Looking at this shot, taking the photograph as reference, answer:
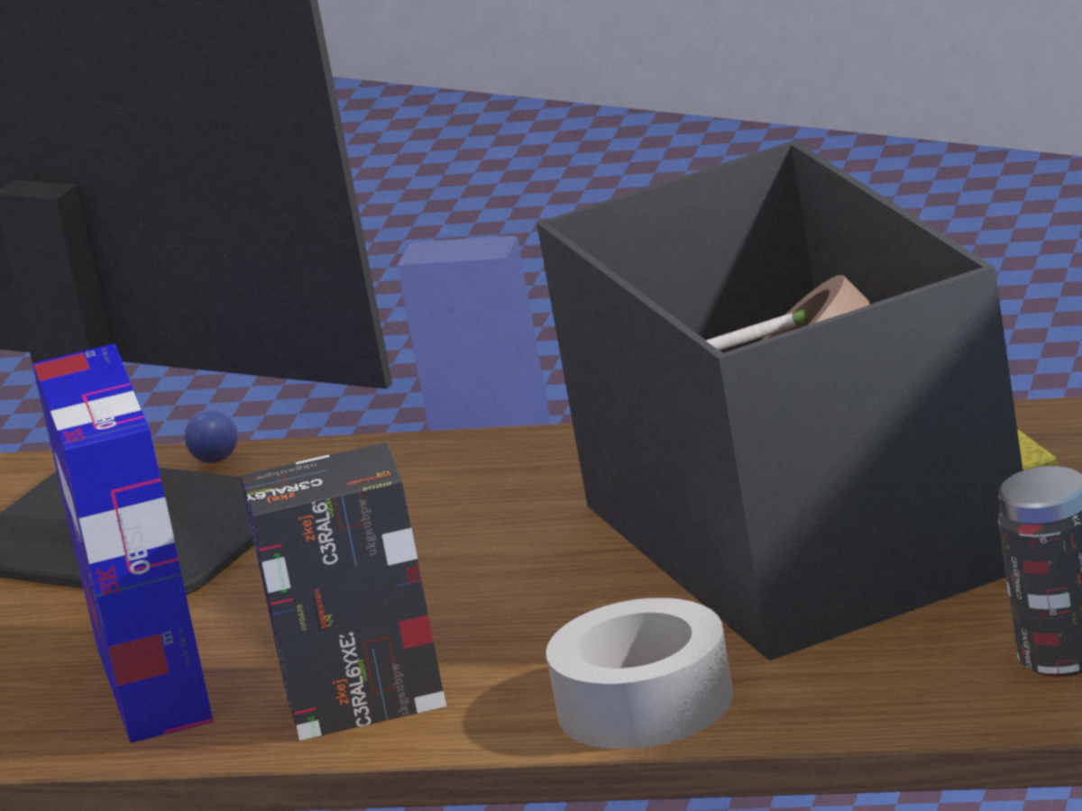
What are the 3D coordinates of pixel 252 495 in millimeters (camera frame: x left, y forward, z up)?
(187, 3248, -58)

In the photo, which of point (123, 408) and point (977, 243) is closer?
point (123, 408)

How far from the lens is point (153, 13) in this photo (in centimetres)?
338.9

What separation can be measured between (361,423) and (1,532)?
2.283 meters

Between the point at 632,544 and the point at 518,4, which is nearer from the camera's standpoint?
the point at 632,544

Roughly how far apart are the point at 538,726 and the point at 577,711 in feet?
0.161

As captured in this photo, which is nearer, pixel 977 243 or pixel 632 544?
pixel 632 544

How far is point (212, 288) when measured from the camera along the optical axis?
11.392 ft

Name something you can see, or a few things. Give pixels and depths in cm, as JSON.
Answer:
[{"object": "box", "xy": [123, 542], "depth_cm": 327.0}, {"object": "jar", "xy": [1044, 567], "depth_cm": 315.7}]

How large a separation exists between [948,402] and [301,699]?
1.527 feet

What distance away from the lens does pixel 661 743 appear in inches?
126.07

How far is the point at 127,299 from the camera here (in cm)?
351.9

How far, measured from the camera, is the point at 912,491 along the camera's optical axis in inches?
129.24

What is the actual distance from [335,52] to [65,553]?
3.449 meters

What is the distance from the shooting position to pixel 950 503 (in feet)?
10.819

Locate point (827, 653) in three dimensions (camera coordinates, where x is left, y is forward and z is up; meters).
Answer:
(-0.187, 3.278, -0.163)

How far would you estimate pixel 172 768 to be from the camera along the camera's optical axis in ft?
10.774

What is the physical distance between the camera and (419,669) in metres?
3.284
